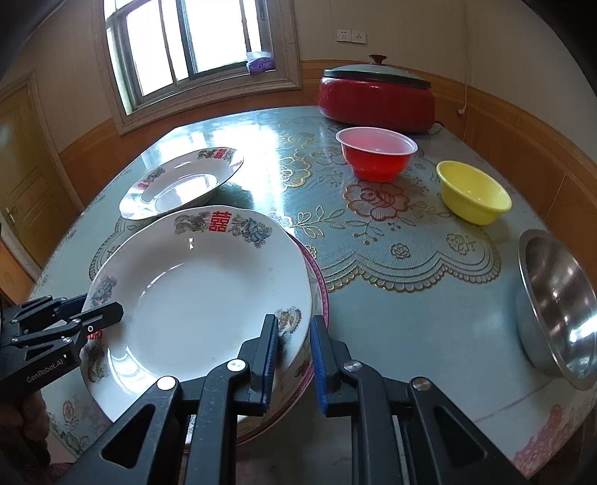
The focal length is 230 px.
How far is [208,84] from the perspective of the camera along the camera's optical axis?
106.5cm

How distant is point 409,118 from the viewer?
0.407 metres

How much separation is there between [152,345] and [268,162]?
333 mm

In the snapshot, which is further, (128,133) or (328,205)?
(128,133)

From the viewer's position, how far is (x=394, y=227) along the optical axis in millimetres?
240

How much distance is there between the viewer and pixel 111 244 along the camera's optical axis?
0.900ft

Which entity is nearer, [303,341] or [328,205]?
[303,341]

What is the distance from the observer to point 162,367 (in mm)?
145

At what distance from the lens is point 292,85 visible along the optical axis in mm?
1055

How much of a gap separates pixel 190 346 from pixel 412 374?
0.555 feet

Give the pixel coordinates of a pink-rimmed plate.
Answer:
[321,283]

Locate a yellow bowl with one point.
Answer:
(474, 194)

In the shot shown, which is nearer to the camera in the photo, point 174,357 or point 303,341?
point 303,341

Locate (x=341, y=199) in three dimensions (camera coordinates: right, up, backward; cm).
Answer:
(6.1, 7.8, -28.2)

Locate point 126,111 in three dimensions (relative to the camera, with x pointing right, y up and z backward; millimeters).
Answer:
(-1289, 1152, -1131)

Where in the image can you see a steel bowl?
(560, 305)

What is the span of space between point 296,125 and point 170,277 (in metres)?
0.497

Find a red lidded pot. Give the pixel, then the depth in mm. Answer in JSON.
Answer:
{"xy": [377, 97], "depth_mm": 394}

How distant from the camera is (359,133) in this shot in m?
0.315

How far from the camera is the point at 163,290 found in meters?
0.188

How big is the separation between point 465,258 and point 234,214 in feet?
0.799

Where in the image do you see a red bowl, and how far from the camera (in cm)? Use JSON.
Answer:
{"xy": [377, 157], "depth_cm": 25.5}
